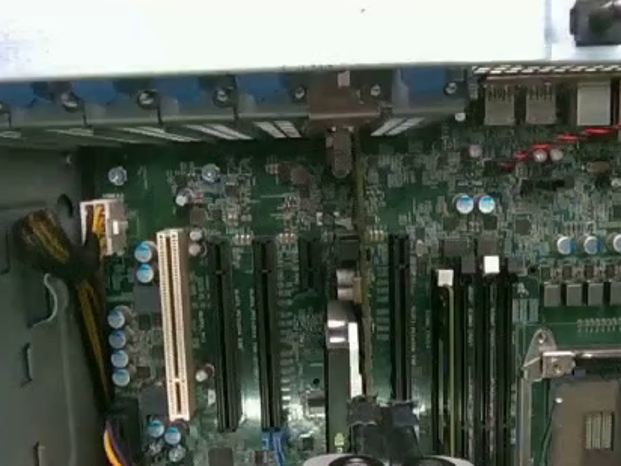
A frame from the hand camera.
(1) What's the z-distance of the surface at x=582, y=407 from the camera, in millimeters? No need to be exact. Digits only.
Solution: 275
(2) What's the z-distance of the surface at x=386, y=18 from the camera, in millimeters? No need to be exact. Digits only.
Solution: 117
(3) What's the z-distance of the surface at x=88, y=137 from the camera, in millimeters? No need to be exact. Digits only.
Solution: 211
